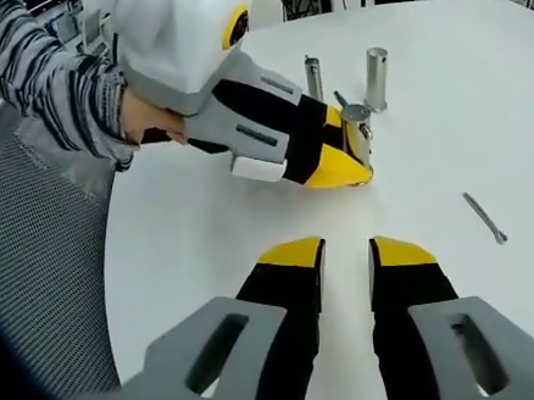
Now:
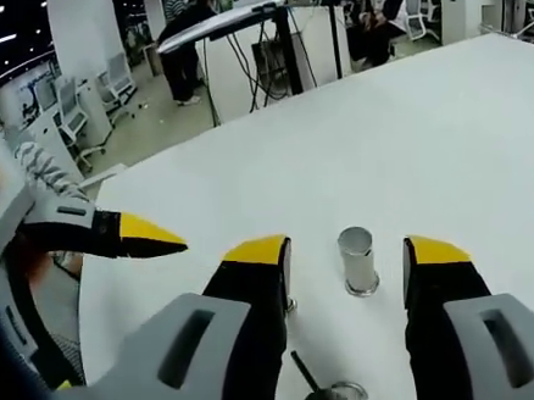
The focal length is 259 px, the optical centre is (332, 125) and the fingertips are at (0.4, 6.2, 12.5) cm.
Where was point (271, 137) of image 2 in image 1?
[301, 41]
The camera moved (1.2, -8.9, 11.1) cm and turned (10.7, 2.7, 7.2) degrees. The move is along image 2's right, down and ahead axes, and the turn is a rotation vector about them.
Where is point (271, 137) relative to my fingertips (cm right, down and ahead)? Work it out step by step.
Match in image 1: (301, 41)
Lens distortion: too large to triangulate
Depth by eye ≈ 35.9 cm
Right of the camera = (x - centre x) * depth / focal length = (271 - 332) * 35.9 / 259 = -8.5 cm
Down from the camera = (y - centre y) * depth / focal length = (137 - 125) * 35.9 / 259 = 1.7 cm
Offset = (right, down, depth) - fingertips = (-8.5, 1.7, 35.9) - (0.4, 6.2, 12.5) = (-8.9, -4.5, 23.4) cm
Is that point where the fingertips would close? no
